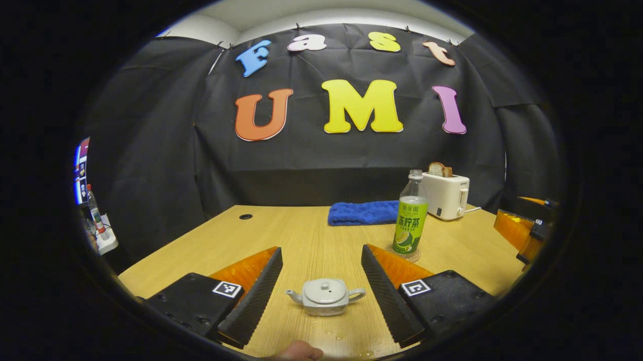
Determine whether pixel (449, 202) or pixel (311, 164) is closer to the camera.
Answer: Pixel (449, 202).
Pixel (311, 164) to pixel (413, 132), how far?
Answer: 18.5 inches.
How far into the scene is pixel (212, 201), counting from the camera?
Answer: 27.8 inches.
Does pixel (437, 95) appear deeper in the image than pixel (209, 99)?
Answer: Nope.
